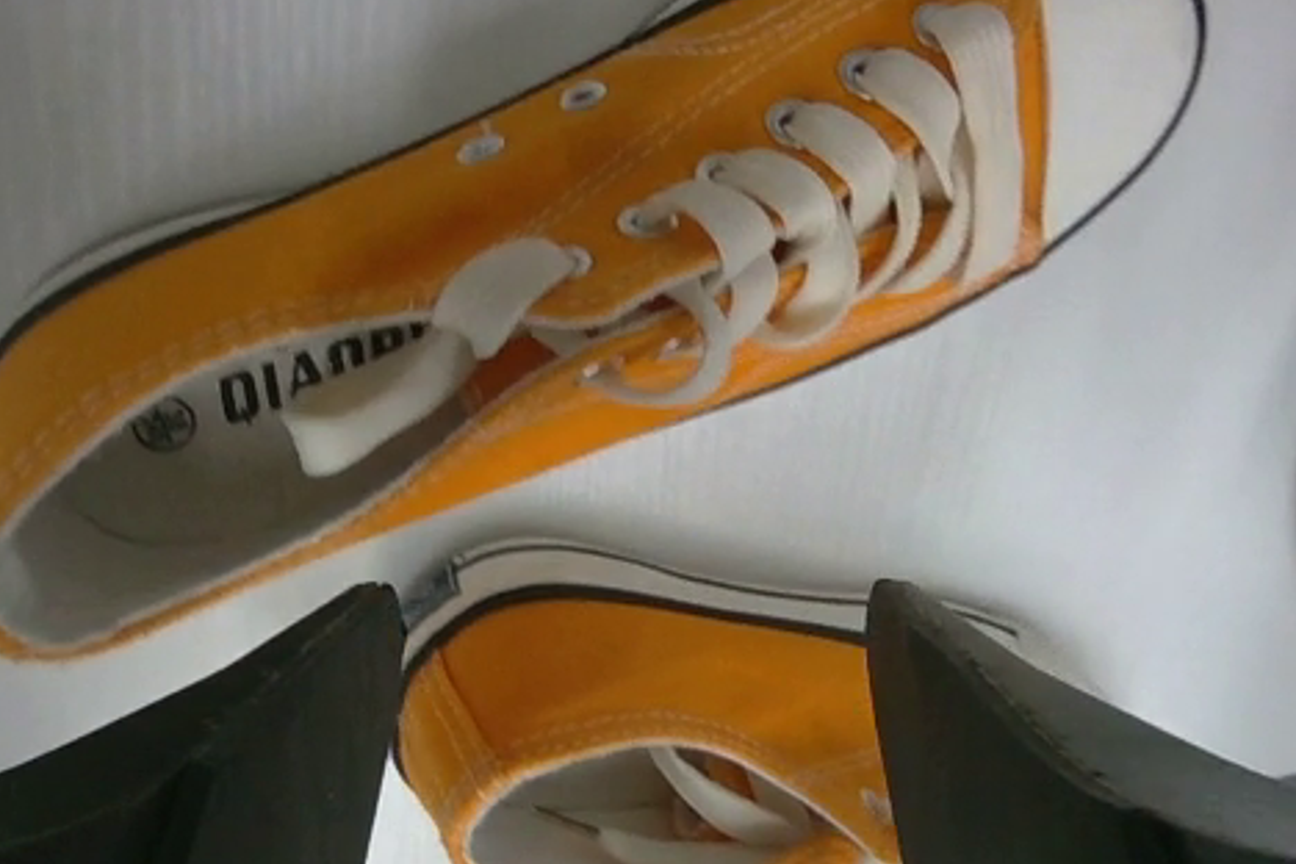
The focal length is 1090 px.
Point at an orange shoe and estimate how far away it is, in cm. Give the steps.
Position in the image: (859, 131)
Opposite edges: (492, 112), (642, 431)
Size in pixels = sqrt((642 - 492)^2 + (431 - 112)^2) = 353 px
Physical size: about 6.1 cm
Depth = focal length * physical size / size in pixels = 1090 * 6.1 / 353 = 18.8 cm
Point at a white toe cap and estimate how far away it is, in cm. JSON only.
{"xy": [1122, 15], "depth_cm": 20.0}
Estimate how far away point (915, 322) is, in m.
0.23
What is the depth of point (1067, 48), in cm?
19.7
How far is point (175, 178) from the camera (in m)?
0.20
